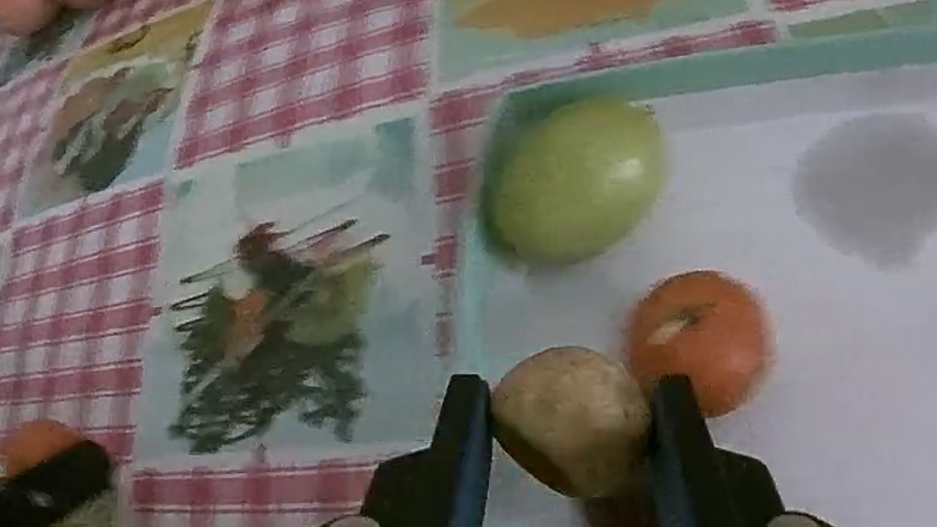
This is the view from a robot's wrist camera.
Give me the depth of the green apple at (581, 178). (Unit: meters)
0.189
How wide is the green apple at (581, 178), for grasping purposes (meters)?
0.052
